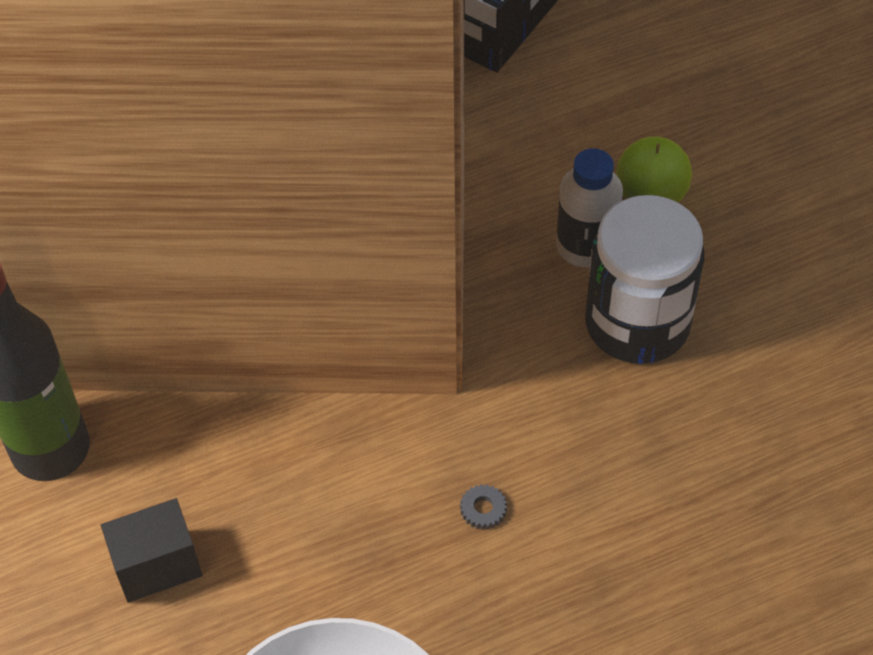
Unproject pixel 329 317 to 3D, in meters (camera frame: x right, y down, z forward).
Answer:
(-0.075, -0.007, 1.241)

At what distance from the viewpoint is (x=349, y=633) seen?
117.7cm

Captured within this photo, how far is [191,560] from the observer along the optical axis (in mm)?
1221

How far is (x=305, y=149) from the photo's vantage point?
1082 millimetres

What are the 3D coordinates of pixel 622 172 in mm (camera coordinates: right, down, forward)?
(147, -123, 1389)

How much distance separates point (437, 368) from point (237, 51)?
14.32 inches

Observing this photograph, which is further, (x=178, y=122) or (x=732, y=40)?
(x=732, y=40)

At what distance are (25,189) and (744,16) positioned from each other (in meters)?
0.696

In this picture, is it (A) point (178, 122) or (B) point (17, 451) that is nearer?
(A) point (178, 122)

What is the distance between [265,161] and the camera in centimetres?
109.3

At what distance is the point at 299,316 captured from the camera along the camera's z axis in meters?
1.241

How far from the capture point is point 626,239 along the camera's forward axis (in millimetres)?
1260

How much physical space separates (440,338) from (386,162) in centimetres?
20.5

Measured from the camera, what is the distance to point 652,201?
1.278 meters

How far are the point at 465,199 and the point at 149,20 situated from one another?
482 mm

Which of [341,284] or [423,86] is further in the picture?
[341,284]

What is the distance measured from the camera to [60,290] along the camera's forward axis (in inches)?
47.94
